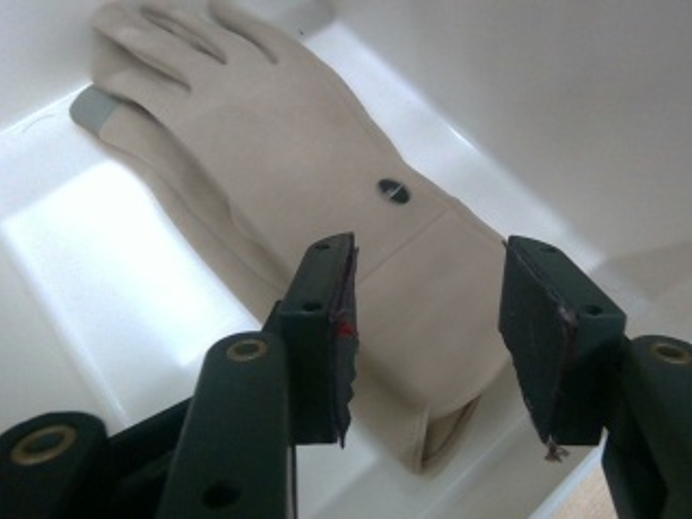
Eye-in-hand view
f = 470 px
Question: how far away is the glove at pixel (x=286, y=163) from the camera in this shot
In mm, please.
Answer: ~190 millimetres

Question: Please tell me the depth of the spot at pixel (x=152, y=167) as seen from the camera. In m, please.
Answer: ~0.237 metres

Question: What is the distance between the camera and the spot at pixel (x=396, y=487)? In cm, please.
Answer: ~18.0 centimetres

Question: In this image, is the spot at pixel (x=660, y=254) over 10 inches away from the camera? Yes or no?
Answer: No

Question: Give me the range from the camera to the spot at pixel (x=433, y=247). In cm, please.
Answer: ~17.9 centimetres

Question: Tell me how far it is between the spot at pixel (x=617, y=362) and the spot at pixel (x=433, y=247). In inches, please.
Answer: ~4.4 inches

